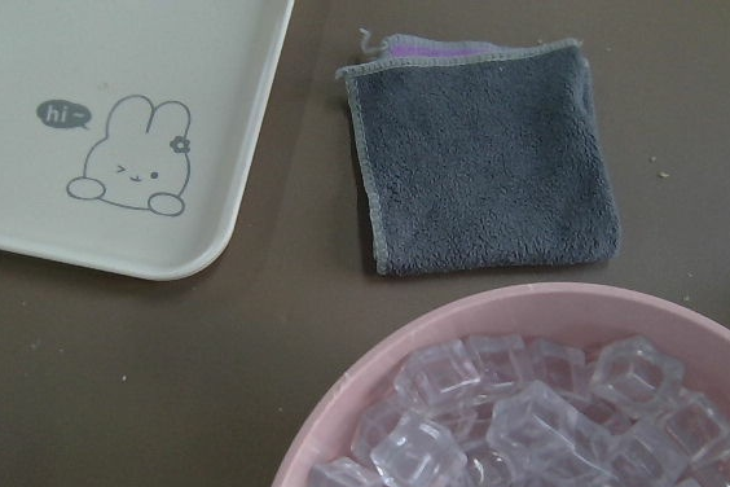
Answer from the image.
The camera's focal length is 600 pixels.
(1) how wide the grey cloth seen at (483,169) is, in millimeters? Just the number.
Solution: 120
